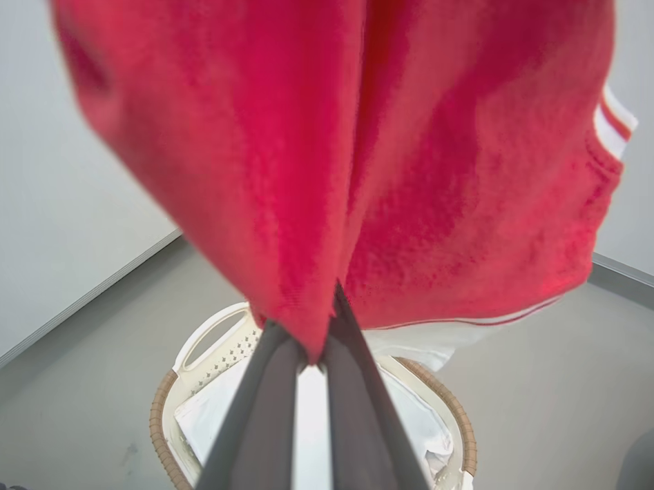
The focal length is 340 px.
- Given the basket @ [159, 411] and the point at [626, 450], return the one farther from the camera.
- It's the point at [626, 450].
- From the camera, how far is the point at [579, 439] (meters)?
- About 0.452 m.
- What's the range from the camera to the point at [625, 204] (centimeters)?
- It's about 49.7 cm away.
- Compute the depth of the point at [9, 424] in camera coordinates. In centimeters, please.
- I'd say 45.0 cm.
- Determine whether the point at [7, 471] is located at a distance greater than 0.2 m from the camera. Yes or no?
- yes
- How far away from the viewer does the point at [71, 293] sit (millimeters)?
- Roughly 494 mm.
